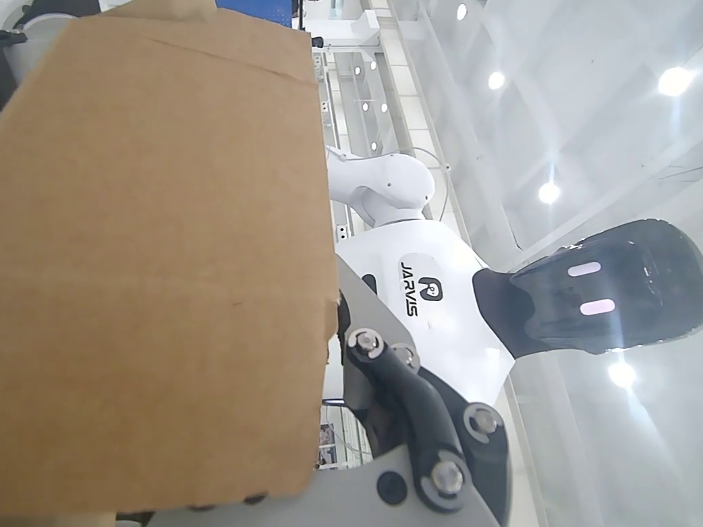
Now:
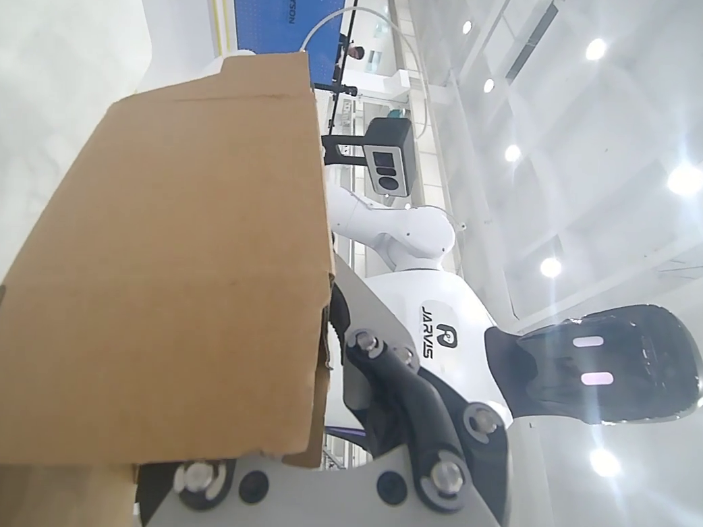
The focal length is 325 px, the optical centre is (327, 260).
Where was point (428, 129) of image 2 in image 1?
[406, 70]
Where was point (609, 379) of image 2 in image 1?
[610, 306]
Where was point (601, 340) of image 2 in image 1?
[598, 265]
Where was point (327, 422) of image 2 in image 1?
[323, 395]
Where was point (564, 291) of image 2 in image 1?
[565, 215]
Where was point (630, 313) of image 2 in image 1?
[628, 231]
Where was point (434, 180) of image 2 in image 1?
[419, 123]
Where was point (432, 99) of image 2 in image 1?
[404, 37]
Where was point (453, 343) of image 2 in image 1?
[438, 295]
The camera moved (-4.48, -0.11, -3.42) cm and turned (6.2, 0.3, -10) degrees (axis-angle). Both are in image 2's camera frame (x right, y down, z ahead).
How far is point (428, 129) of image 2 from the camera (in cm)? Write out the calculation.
In image 1: (406, 70)
Lens distortion: small
Corrected for the turn = (406, 70) rotated by (-6.2, -0.3, 10) degrees = (427, 130)
Shift in x = 427 - 428 = -1 px, too small to triangulate
Depth by eye ≈ 654.5 cm
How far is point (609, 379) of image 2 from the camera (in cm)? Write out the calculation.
In image 1: (610, 306)
Lens distortion: too large to triangulate
Depth by eye ≈ 41.1 cm
